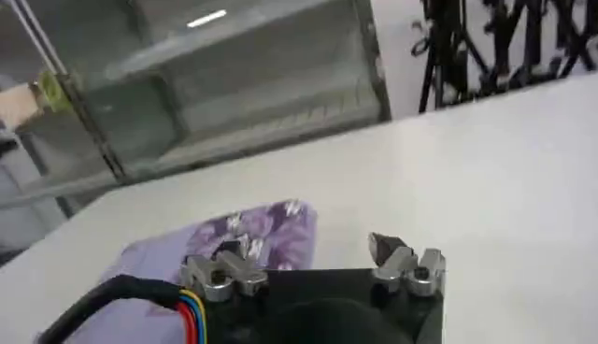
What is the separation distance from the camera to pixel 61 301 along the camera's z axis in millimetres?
407

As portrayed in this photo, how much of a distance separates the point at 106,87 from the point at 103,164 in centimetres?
51.6

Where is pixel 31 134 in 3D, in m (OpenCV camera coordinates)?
(-1.473, -0.237, 1.661)

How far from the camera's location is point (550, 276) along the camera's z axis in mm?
229

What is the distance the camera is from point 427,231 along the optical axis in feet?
1.013

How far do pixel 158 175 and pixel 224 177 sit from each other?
2.498ft

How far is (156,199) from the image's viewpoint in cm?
64.2

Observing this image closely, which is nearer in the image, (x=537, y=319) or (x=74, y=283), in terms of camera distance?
(x=537, y=319)

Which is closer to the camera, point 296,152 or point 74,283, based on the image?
point 74,283

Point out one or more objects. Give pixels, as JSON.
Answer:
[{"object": "shirt", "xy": [285, 236]}]

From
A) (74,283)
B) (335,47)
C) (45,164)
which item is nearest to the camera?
(74,283)

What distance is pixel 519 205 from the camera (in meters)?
0.304

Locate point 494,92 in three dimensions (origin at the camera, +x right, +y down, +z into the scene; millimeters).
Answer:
(628, -280, 1004)

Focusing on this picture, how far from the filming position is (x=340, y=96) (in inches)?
47.15

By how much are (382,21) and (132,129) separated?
106.0 centimetres

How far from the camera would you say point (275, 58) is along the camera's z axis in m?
1.304

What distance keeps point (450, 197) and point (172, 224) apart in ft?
1.366

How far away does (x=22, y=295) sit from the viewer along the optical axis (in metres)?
0.454
